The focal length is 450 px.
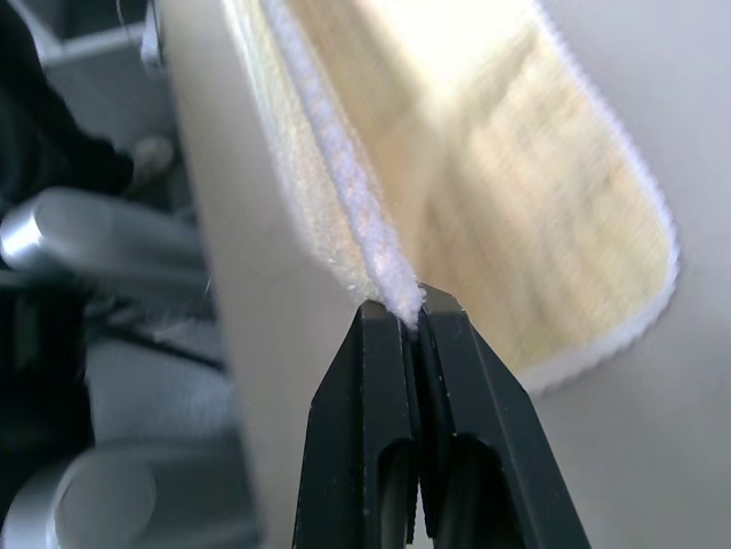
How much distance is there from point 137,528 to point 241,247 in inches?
9.30

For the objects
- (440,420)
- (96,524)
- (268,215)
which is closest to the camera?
(440,420)

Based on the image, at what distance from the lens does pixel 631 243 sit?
0.527 ft

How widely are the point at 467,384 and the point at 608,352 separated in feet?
0.347

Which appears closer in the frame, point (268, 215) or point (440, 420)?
point (440, 420)

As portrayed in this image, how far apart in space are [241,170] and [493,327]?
0.138 m

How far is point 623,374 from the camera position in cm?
14.3

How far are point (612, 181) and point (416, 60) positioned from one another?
108 mm

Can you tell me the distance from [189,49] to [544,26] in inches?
7.84

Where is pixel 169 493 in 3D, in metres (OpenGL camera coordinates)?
(-0.143, -0.165, -0.335)

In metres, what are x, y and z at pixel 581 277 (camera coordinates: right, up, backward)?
(0.077, -0.001, -0.157)

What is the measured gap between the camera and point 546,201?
17.3 centimetres

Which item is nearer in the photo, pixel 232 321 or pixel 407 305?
pixel 407 305

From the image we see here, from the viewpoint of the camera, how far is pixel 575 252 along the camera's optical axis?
0.161 m

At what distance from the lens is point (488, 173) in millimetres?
183

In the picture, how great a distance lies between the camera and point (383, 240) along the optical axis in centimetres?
8.9

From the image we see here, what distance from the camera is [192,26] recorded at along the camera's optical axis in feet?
0.915

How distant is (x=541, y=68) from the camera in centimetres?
20.4

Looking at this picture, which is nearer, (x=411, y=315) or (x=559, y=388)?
(x=411, y=315)

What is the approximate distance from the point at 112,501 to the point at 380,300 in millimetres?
319

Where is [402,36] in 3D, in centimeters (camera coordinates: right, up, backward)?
(2.1, 12.0, -22.7)

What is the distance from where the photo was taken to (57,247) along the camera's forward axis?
1.333 ft

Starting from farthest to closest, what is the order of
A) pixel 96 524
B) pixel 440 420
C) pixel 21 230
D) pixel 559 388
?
pixel 21 230, pixel 96 524, pixel 559 388, pixel 440 420
